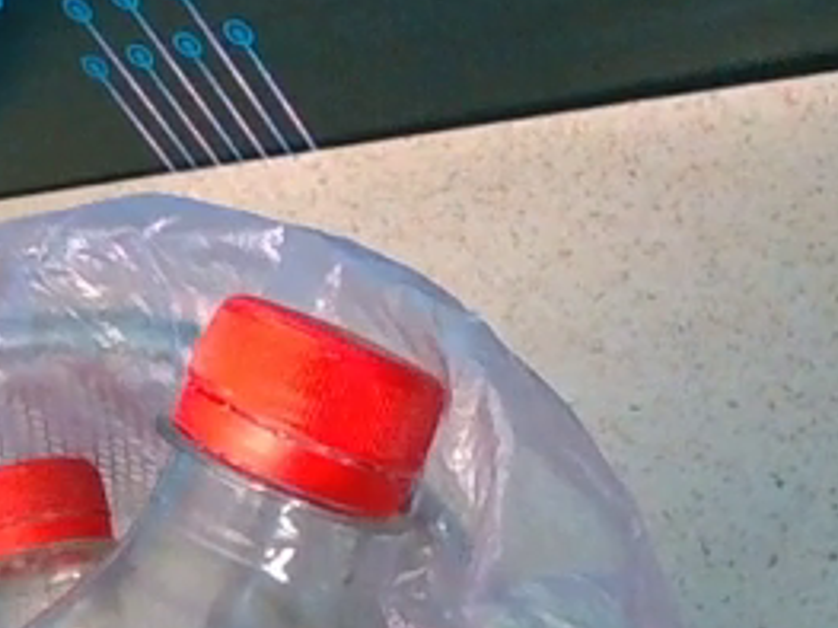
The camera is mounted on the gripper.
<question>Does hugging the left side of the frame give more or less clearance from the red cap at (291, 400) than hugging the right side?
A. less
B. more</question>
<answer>A.</answer>
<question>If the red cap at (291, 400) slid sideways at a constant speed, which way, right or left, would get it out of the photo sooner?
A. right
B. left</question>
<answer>B.</answer>
